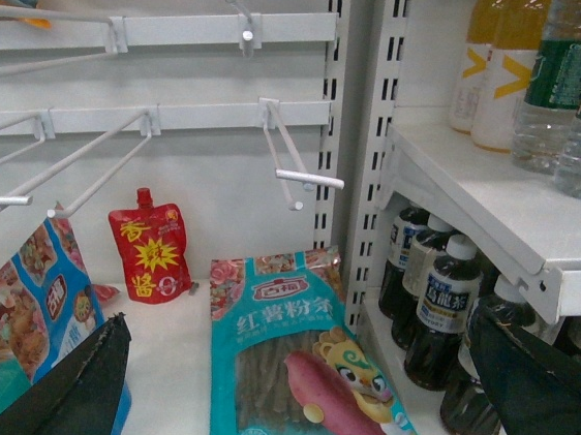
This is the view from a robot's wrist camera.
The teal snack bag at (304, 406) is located 13.1 inches from the end effector's fingertips.
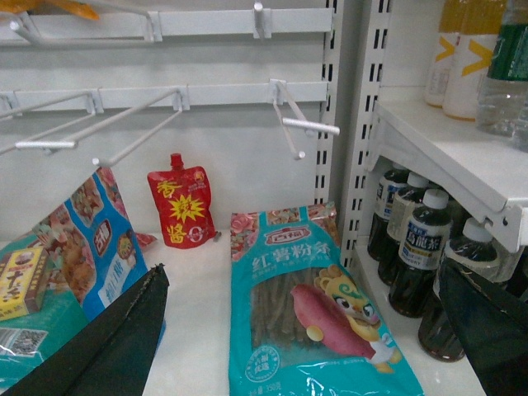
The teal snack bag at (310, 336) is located 12.2 inches from the end effector's fingertips.
